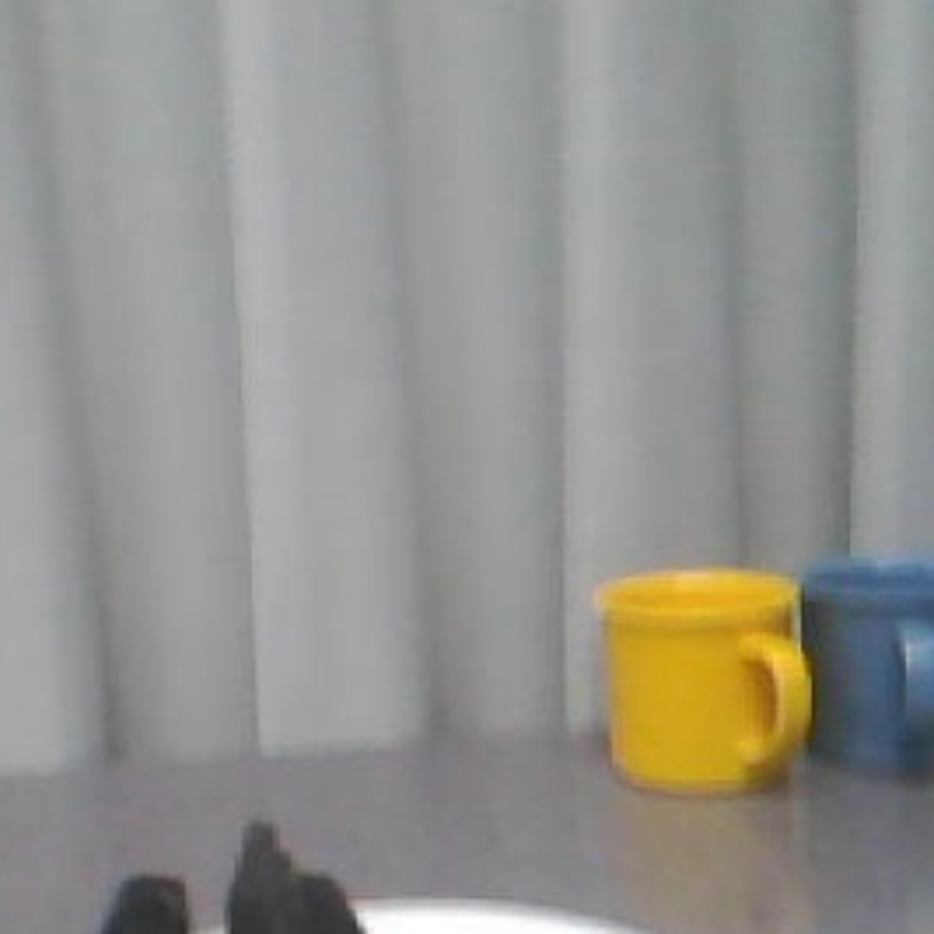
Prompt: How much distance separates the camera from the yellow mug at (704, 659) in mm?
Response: 634 millimeters

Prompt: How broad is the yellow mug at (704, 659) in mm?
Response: 78 millimeters

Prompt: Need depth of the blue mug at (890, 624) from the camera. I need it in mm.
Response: 633 millimeters

